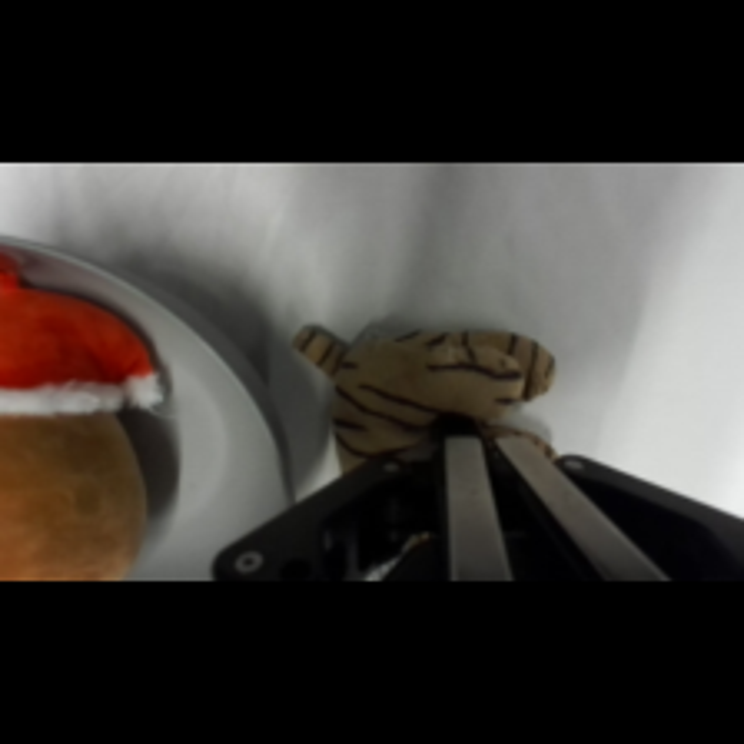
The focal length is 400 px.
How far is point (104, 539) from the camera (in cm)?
14.1
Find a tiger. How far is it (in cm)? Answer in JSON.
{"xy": [423, 390], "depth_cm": 14.8}
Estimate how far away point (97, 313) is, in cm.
15.3
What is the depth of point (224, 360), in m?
0.123
